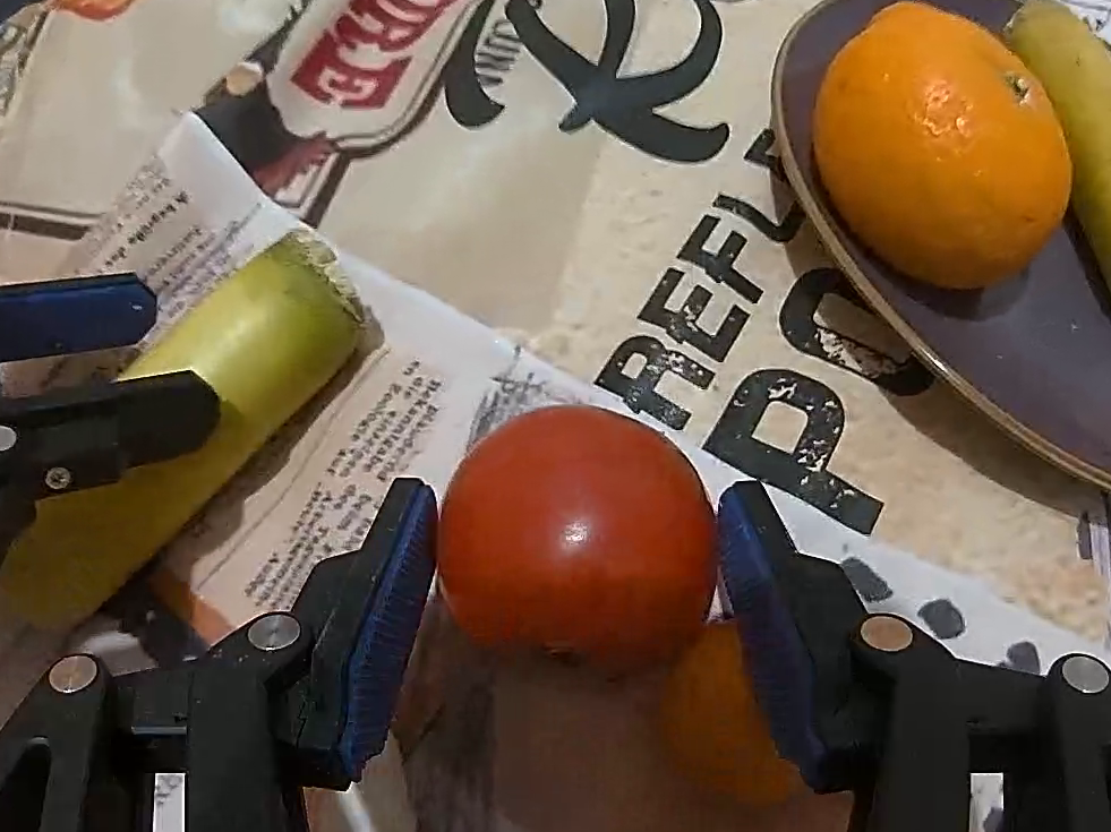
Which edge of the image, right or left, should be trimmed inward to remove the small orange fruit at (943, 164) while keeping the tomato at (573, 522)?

right

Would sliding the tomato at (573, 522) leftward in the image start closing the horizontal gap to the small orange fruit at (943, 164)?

no

